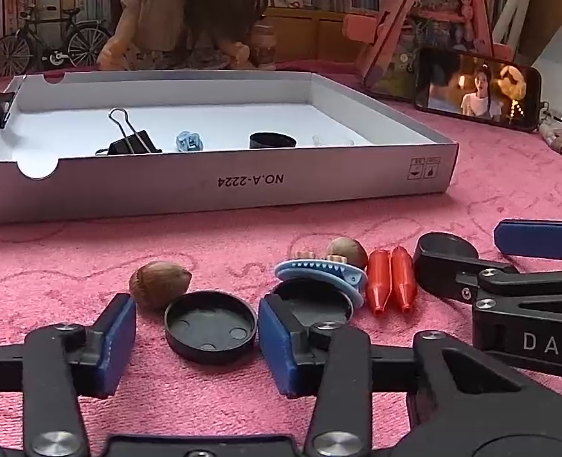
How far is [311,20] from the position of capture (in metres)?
0.676

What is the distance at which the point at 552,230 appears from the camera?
0.705 feet

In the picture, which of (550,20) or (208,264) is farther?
(550,20)

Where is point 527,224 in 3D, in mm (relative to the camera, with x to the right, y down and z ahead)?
(130, 0, 228)

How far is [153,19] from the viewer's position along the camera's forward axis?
516mm

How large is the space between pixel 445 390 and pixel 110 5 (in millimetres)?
616

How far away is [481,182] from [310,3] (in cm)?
45.7

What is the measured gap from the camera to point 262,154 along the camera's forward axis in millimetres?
250

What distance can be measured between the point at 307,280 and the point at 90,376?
115mm

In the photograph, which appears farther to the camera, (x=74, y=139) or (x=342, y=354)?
(x=74, y=139)

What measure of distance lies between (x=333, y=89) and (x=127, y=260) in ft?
1.027

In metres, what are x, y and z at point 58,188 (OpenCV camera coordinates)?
(-0.107, -0.018, 0.214)

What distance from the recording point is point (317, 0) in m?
0.681

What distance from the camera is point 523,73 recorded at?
0.517 meters

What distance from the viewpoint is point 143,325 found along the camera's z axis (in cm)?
17.1

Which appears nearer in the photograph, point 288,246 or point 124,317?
point 124,317

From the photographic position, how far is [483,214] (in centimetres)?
29.9
